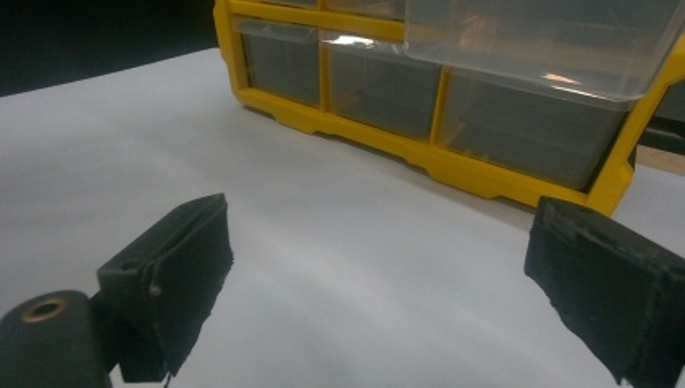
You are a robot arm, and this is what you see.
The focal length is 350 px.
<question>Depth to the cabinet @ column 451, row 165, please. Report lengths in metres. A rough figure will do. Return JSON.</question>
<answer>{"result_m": 0.29}</answer>
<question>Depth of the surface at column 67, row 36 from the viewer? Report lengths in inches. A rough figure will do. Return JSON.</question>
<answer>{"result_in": 19}</answer>
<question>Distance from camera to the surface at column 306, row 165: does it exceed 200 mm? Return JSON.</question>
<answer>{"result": true}</answer>
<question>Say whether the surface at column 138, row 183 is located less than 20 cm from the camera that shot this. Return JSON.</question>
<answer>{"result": false}</answer>
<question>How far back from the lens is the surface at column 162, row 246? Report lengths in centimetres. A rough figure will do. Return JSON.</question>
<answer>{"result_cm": 7}</answer>
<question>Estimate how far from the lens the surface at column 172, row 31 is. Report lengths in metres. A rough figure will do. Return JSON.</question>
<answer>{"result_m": 0.60}</answer>
